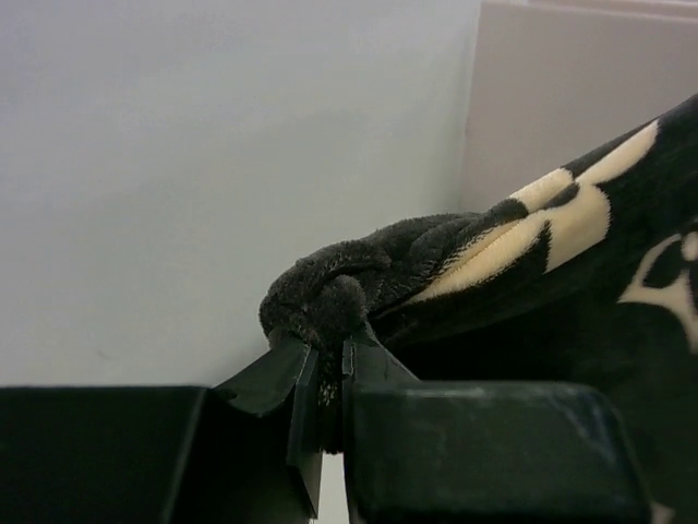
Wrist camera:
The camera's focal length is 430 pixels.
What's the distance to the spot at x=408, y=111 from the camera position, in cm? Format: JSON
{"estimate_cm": 80.2}
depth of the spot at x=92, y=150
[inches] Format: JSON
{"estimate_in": 17.9}
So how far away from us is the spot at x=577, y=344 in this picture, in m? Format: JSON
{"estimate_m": 0.179}
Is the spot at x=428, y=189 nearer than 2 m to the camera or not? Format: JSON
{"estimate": true}
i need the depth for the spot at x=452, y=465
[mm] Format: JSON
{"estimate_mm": 31}
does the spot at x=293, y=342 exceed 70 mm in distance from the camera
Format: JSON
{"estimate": true}
